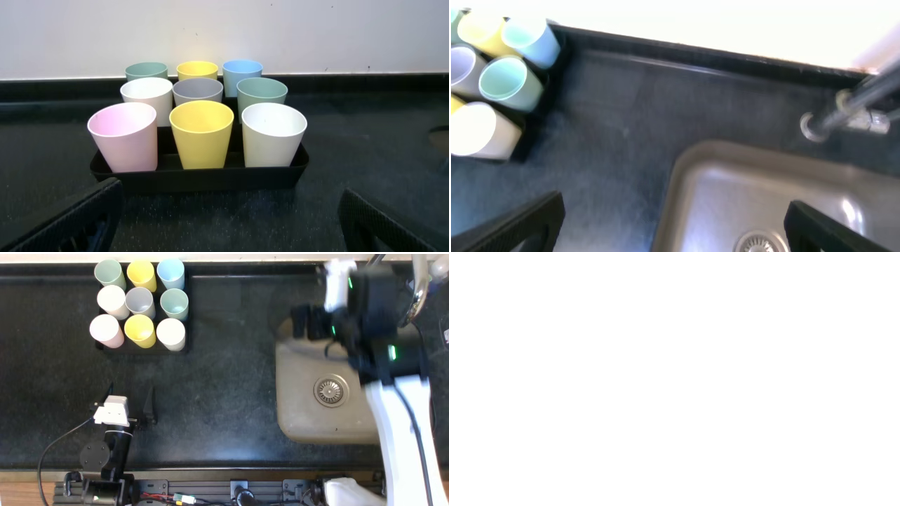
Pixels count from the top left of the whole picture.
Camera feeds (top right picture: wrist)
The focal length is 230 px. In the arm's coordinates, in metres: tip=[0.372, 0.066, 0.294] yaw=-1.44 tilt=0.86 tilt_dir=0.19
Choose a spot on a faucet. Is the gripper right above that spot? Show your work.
Faucet: at (851, 111)
Going straight down, the gripper lands at: (685, 214)
Gap right in the picture ~ 0.215 m
Gap up in the picture ~ 0.129 m
Picture right, in the arm's axes = (cos(yaw), sin(yaw)) = (cos(-1.44), sin(-1.44)) = (0.130, -0.991)
Picture up, in the arm's axes = (-sin(yaw), cos(yaw)) = (0.991, 0.130)
Move = gap right * picture right + gap up * picture up = 0.215 * (0.130, -0.991) + 0.129 * (0.991, 0.130) = (0.156, -0.196) m
Target = tip + move = (0.372, 0.066) + (0.156, -0.196) = (0.528, -0.130) m
Length of the move = sqrt(0.156**2 + (-0.196)**2) = 0.251 m
Lined up (within 0.02 m)? 0.251 >= 0.02, so no
